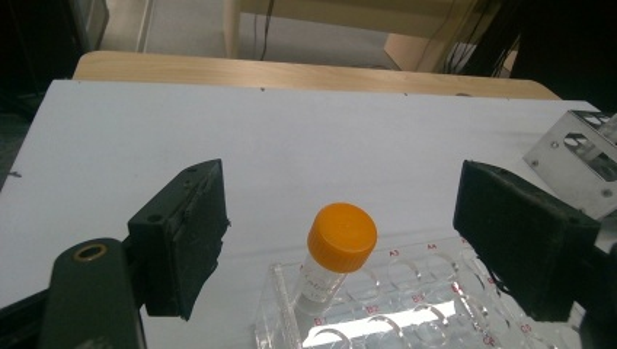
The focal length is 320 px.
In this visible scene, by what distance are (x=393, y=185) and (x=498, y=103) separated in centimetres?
30.2

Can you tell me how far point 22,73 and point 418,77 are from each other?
1265mm

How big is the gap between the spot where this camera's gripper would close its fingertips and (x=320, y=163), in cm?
18.7

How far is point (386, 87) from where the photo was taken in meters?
0.481

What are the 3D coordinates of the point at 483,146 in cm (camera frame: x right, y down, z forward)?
(21.6, -3.5, 38.7)

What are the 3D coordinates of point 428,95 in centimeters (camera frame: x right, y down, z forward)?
(17.2, -11.3, 45.0)

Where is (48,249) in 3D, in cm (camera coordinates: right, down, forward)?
(-15.8, 4.6, 19.1)

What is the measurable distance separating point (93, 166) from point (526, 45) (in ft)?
5.333

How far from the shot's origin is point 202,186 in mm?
78

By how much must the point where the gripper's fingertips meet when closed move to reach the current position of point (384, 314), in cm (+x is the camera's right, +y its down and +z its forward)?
(2.4, 5.4, 2.4)

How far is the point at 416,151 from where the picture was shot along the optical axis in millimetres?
348

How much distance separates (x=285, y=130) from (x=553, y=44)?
1.380 metres

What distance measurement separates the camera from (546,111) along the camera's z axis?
1.656ft

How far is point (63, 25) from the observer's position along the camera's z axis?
1.073m

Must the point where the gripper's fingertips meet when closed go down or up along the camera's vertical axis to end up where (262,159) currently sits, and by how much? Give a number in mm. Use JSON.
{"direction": "up", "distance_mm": 21}

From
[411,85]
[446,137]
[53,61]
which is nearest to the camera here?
[446,137]

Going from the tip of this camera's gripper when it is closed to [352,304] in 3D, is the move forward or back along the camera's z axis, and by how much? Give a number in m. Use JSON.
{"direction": "forward", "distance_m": 0.023}

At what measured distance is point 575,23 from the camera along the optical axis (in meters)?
1.114

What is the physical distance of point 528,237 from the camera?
7.7 centimetres

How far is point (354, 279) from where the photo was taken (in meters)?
0.144

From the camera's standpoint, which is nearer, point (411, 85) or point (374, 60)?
point (411, 85)

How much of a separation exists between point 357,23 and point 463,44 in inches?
24.67

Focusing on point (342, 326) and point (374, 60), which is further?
point (374, 60)

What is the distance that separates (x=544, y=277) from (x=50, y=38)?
56.44 inches

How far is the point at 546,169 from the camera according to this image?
0.359 metres

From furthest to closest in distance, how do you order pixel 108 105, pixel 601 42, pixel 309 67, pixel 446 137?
pixel 601 42
pixel 309 67
pixel 446 137
pixel 108 105

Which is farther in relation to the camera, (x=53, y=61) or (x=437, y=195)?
(x=53, y=61)
